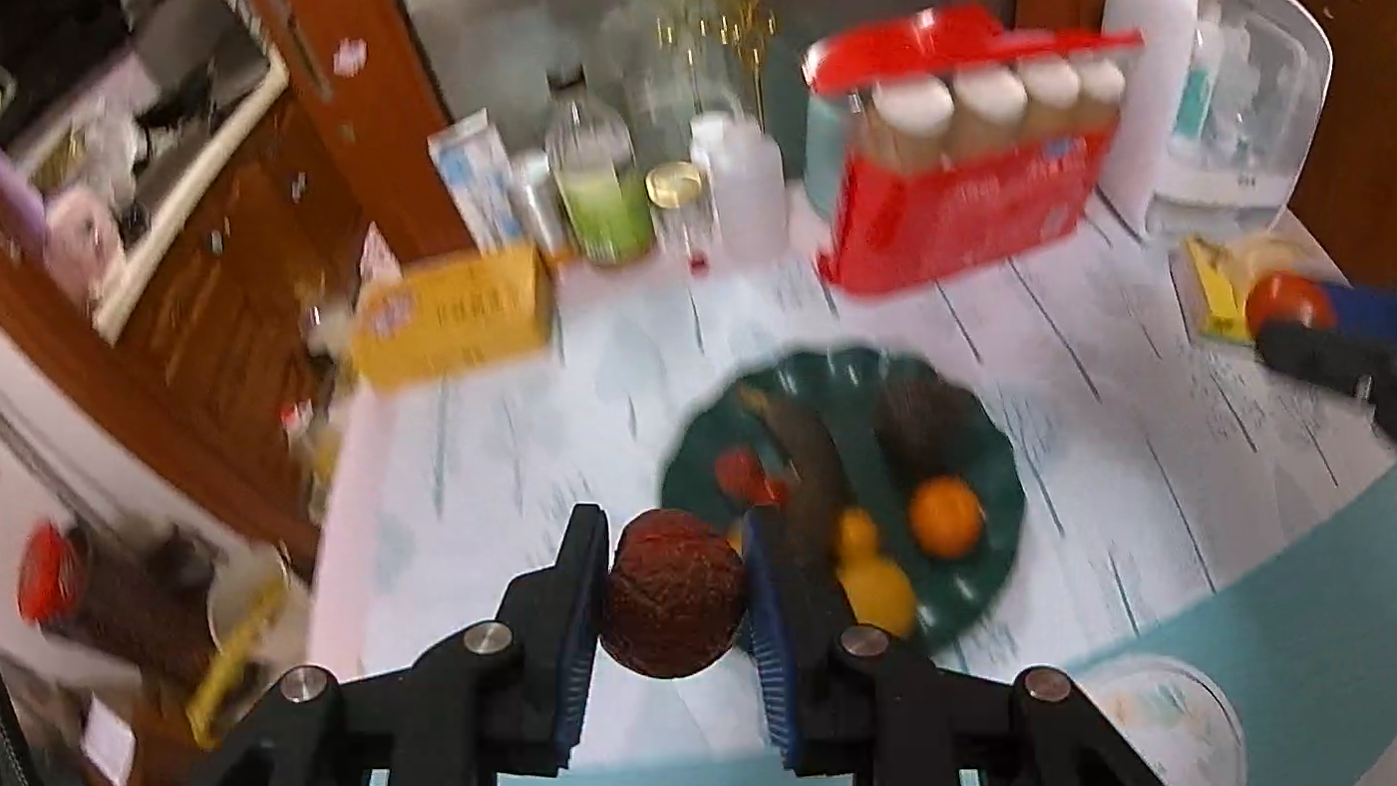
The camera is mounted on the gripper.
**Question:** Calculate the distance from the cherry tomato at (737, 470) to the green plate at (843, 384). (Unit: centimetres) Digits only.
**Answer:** 11

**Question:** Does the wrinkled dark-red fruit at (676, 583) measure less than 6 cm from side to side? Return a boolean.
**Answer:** true

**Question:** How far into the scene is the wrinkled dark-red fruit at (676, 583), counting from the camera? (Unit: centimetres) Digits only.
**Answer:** 10

